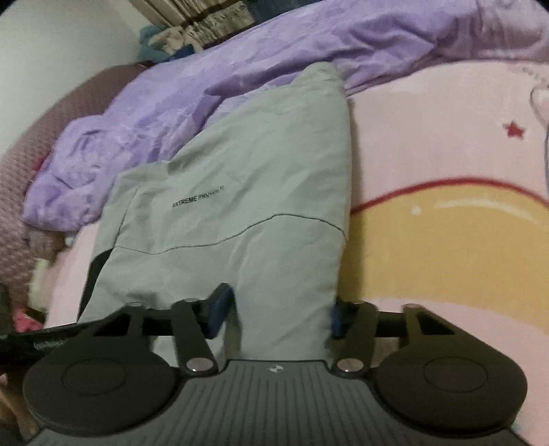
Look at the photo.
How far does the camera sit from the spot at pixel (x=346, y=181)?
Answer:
14.5cm.
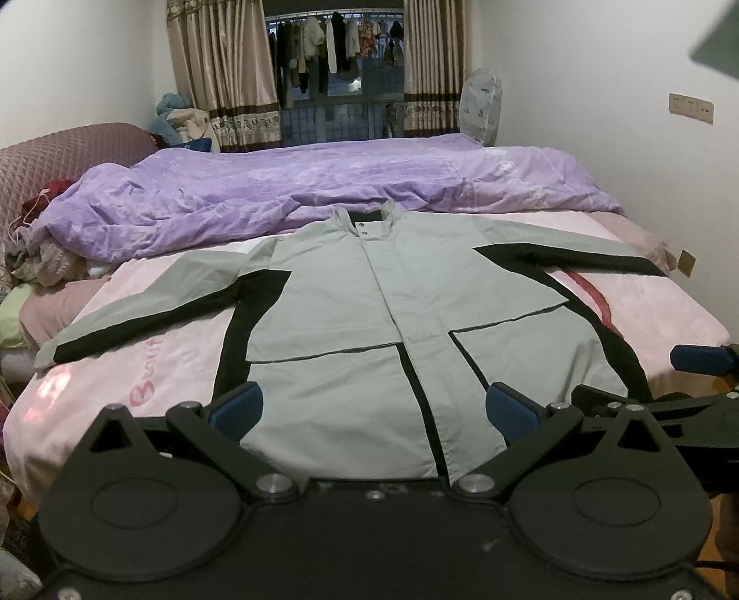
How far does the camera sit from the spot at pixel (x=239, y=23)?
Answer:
184.7cm.
